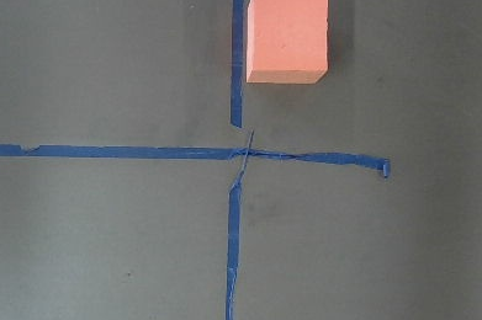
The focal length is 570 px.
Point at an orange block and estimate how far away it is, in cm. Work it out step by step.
Pixel: (287, 17)
Edge pixels: (248, 36), (326, 36)
Size in pixels = 326 - 248 = 78 px
Actual size ≈ 5.8 cm
Distance = focal length * actual size / size in pixels = 570 * 5.8 / 78 = 42.4 cm
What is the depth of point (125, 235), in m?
0.501
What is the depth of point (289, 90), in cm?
49.1
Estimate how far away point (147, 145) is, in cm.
49.5
